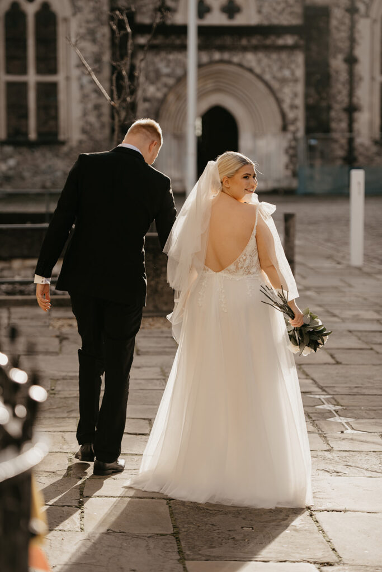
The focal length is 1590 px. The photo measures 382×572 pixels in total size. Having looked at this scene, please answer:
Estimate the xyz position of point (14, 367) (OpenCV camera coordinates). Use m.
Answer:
(-0.35, 0.16, 3.13)

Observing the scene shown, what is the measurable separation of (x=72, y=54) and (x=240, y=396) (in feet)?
121

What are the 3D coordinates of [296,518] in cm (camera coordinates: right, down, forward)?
(42, 92, 627)

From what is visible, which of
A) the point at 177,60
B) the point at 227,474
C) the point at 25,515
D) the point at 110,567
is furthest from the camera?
the point at 177,60

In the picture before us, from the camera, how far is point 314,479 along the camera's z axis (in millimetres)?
7054

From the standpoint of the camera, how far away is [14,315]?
14557 millimetres

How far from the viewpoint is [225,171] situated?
7.01 m

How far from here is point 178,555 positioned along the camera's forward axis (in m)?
5.57

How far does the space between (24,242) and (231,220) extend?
35.3 ft

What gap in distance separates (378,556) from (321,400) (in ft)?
13.0

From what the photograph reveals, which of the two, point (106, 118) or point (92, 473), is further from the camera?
point (106, 118)

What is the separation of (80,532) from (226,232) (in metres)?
1.70

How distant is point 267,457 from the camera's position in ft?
21.8

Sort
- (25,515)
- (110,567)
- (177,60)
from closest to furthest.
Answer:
(25,515) → (110,567) → (177,60)

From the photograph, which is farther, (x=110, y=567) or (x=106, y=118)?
(x=106, y=118)

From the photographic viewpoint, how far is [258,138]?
44.8 m

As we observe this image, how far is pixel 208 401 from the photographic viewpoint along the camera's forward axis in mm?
6836

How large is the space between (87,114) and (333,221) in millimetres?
14482

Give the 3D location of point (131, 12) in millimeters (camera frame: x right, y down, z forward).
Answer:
(-1489, -6878, 39979)

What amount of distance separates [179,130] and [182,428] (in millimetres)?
37669

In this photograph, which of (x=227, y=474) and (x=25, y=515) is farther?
(x=227, y=474)

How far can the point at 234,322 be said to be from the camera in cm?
695

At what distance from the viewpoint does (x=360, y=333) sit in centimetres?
1329
